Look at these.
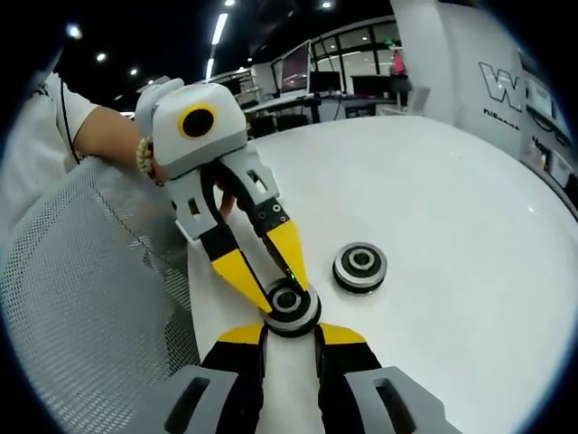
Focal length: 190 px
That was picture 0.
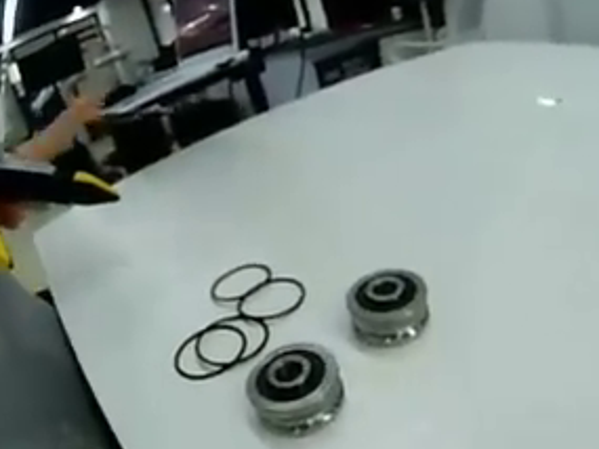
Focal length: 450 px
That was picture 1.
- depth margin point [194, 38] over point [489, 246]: 651mm
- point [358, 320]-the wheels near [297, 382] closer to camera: the wheels near [297, 382]
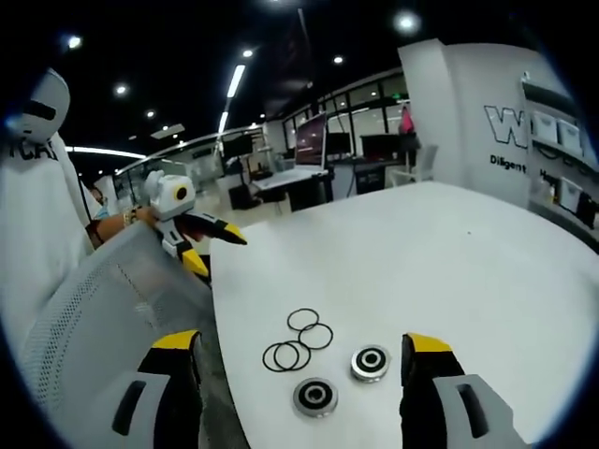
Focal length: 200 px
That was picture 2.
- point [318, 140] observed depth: 704mm
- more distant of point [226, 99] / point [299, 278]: point [226, 99]
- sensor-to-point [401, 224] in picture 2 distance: 482mm
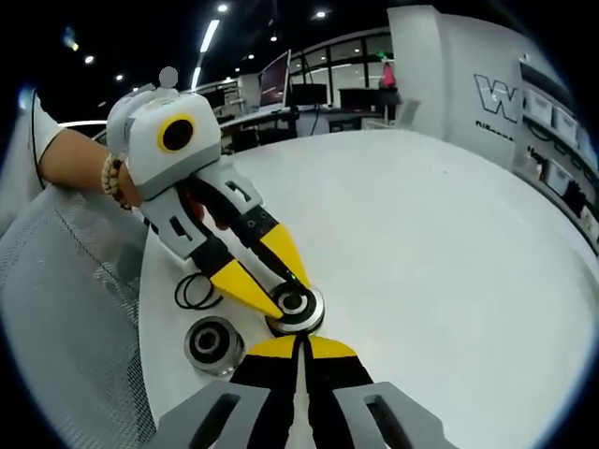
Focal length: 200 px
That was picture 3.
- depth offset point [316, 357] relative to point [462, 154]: -467mm
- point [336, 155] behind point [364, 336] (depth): 319mm
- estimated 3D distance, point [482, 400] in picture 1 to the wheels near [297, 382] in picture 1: 79mm
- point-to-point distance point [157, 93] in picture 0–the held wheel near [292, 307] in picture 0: 195mm
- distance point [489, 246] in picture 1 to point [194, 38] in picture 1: 856mm
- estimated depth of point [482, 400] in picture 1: 165mm
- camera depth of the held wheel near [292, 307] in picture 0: 119mm
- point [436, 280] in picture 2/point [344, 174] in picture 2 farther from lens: point [344, 174] in picture 2
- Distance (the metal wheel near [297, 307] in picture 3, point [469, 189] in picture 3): 419mm
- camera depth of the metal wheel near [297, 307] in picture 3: 124mm
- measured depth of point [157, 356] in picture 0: 102mm
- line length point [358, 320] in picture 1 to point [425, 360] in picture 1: 38mm
